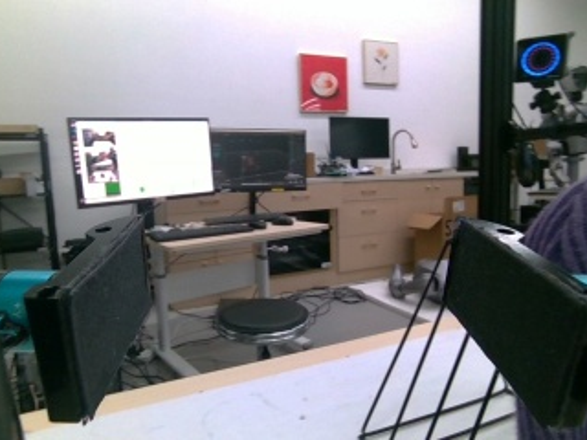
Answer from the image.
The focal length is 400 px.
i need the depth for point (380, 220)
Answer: It's roughly 330.2 centimeters from the lens.
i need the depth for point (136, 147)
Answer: It's roughly 166.2 centimeters from the lens.
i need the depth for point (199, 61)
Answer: It's roughly 316.4 centimeters from the lens.
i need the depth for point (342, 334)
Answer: It's roughly 225.6 centimeters from the lens.
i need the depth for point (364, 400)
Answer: It's roughly 43.3 centimeters from the lens.
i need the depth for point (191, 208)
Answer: It's roughly 262.7 centimeters from the lens.
